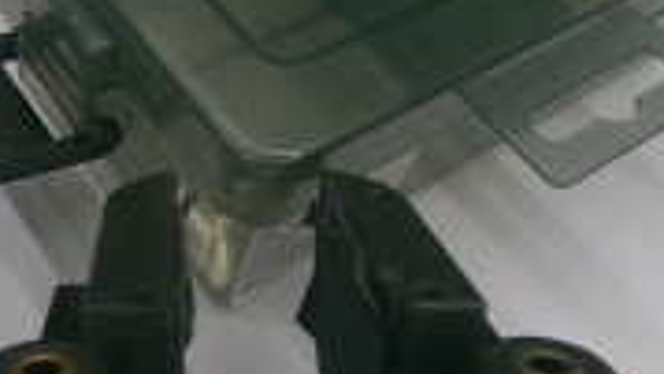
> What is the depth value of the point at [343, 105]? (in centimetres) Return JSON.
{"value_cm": 10.9}
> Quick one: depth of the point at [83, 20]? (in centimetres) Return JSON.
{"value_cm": 11.4}
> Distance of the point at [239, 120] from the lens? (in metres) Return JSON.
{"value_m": 0.104}
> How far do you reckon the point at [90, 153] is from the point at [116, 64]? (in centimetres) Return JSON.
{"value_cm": 1.4}
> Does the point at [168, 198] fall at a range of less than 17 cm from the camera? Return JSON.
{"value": true}
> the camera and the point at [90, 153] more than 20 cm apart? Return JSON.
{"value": false}
